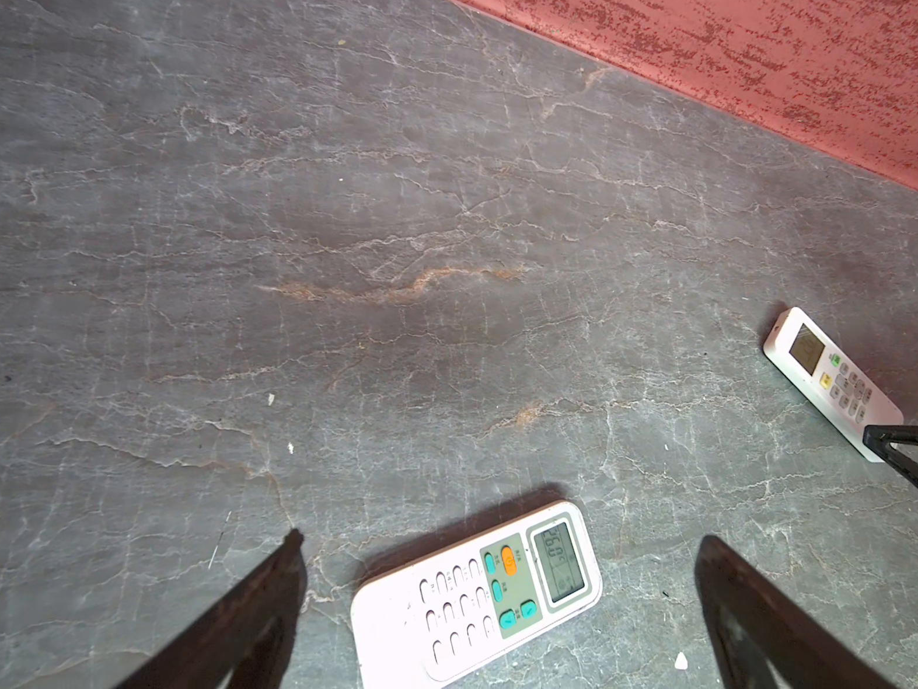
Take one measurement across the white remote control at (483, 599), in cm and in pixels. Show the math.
Actual size ≈ 13.5 cm
Edge pixels: (357, 654), (593, 553)
Size in the image = sqrt((593 - 357)^2 + (654 - 553)^2) = 257 px
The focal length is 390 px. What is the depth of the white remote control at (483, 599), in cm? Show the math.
Depth = focal length * actual size / size in the image = 390 * 13.5 / 257 = 20.5 cm
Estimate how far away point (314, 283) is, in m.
0.257
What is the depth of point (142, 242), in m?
0.237
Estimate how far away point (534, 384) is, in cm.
27.7
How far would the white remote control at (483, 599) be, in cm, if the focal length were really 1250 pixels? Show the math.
Depth = focal length * actual size / size in the image = 1250 * 13.5 / 257 = 65.7 cm
